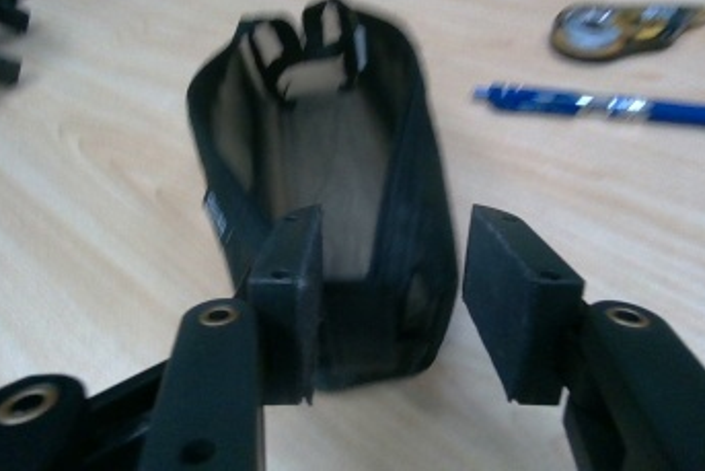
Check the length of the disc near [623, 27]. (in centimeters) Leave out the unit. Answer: 8.1
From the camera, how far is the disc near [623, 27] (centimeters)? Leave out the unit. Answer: 27.7
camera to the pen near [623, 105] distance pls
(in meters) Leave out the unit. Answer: 0.240
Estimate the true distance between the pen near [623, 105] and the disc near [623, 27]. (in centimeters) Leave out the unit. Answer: 7.3
